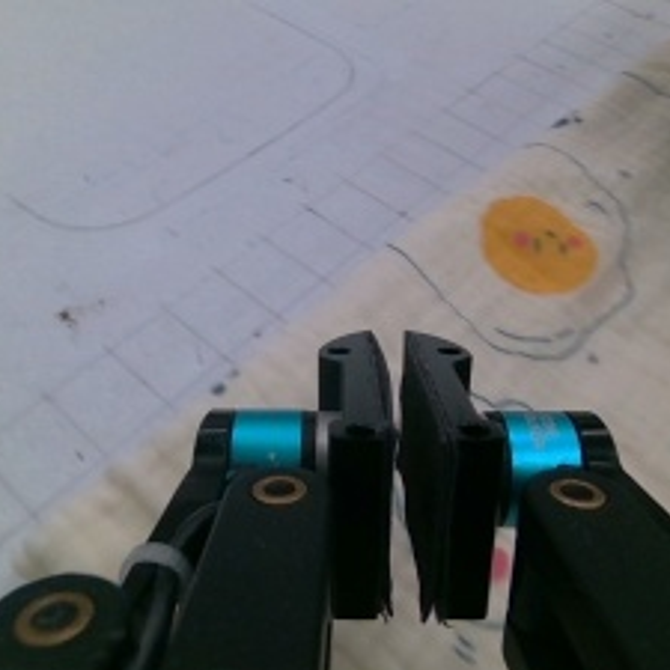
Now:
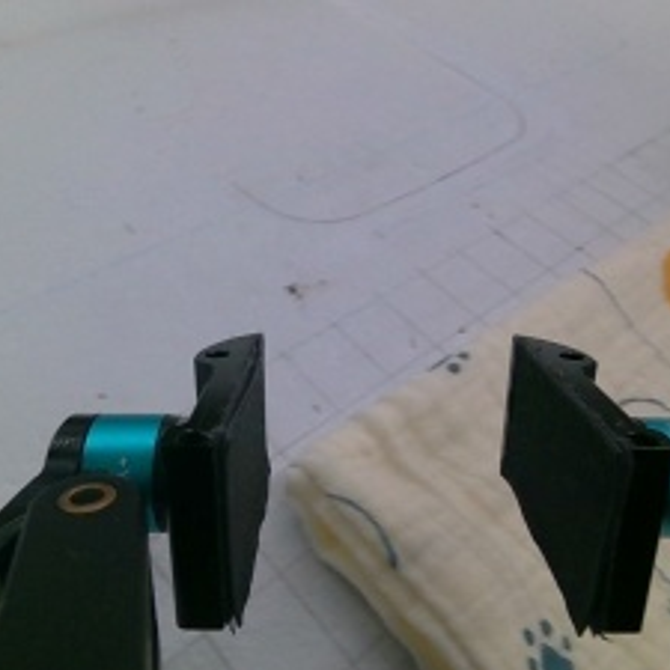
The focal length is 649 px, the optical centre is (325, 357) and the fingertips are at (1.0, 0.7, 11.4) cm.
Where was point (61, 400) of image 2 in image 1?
out of view
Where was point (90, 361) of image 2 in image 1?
out of view
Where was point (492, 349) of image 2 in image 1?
[272, 358]
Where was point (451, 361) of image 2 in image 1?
[224, 379]
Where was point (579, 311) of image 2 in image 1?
[377, 290]
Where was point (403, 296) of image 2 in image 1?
[193, 303]
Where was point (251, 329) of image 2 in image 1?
[13, 371]
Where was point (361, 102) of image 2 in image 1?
[167, 75]
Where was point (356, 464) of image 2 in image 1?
[101, 526]
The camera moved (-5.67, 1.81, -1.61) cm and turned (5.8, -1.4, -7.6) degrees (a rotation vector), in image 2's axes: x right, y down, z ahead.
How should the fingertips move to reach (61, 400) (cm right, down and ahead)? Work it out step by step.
Match in image 1: out of view, so can't triangulate
Depth ≈ 16.1 cm
Right of the camera = (x − centre x) × depth / focal length = (61 − 325) × 16.1 / 649 = -6.5 cm
Down from the camera = (y − centre y) × depth / focal length = (400 − 357) × 16.1 / 649 = 1.1 cm
Offset = (right, down, depth) − fingertips = (-6.5, 1.1, 16.1) − (1.0, 0.7, 11.4) = (-7.5, 0.4, 4.7) cm
Between the fingers? no
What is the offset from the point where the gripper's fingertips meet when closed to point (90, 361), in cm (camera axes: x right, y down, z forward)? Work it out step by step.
Match in image 1: out of view, so can't triangulate
Depth ≈ 17.1 cm
Right of the camera = (x − centre x) × depth / focal length = (90 − 325) × 17.1 / 649 = -6.2 cm
Down from the camera = (y − centre y) × depth / focal length = (361 − 357) × 17.1 / 649 = 0.1 cm
Offset = (right, down, depth) − fingertips = (-6.2, 0.1, 17.1) − (1.0, 0.7, 11.4) = (-7.2, -0.6, 5.7) cm
Between the fingers? no
